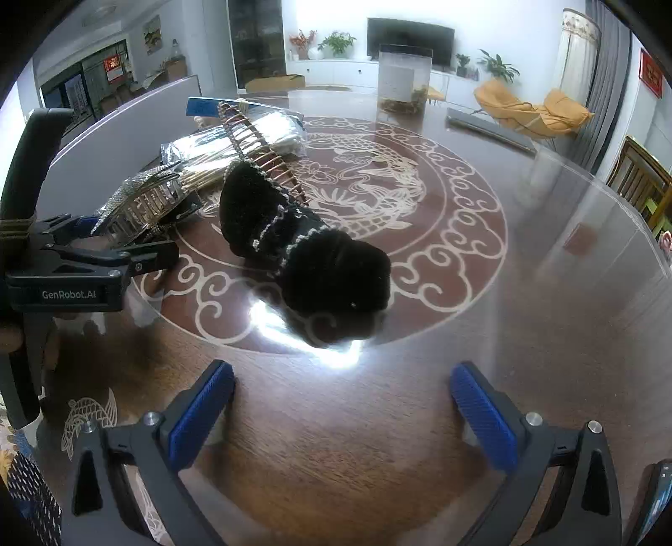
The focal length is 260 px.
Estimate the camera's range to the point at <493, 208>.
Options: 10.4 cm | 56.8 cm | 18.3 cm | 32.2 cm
18.3 cm

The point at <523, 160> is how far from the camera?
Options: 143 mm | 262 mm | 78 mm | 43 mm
262 mm

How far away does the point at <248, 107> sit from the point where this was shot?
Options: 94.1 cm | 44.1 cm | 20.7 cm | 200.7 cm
20.7 cm

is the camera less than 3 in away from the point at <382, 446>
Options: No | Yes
No

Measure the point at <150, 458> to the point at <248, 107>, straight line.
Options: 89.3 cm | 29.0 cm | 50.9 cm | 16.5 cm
29.0 cm

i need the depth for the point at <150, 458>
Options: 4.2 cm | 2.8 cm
4.2 cm

